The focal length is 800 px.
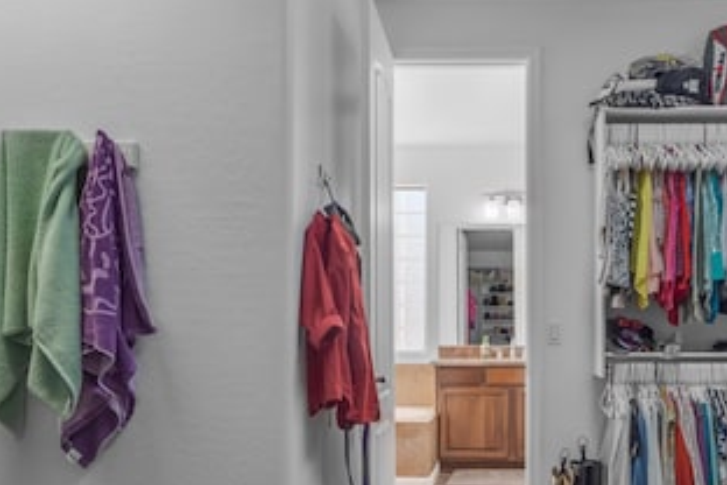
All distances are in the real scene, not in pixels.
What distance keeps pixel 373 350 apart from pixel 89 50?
1.53 m

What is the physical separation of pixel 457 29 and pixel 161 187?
193 cm

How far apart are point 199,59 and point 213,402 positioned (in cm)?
106

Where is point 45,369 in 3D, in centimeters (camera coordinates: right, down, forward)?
(-89, 37, 246)

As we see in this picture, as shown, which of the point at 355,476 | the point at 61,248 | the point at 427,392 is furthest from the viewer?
the point at 427,392

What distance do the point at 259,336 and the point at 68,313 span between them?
0.53m

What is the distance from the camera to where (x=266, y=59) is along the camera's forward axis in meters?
2.66

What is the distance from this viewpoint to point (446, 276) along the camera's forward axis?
660cm

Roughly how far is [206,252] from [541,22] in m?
2.18

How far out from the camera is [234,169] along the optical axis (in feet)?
8.66

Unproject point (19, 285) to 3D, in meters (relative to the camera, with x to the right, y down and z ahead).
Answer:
(-0.97, 0.14, 2.54)

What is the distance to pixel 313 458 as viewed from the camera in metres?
2.84

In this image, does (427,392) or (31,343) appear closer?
(31,343)

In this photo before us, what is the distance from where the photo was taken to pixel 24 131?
8.90 ft

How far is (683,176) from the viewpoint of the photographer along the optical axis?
335cm

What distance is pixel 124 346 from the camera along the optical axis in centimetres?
251

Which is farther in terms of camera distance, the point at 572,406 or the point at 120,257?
the point at 572,406

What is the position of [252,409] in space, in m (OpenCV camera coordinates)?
(-0.33, 0.52, 2.55)

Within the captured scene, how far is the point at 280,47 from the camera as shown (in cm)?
266

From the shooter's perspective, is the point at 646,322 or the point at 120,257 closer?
the point at 120,257

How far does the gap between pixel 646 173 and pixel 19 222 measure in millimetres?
2359

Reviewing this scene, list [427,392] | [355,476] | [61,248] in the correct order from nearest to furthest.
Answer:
[61,248] < [355,476] < [427,392]

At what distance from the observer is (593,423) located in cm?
367
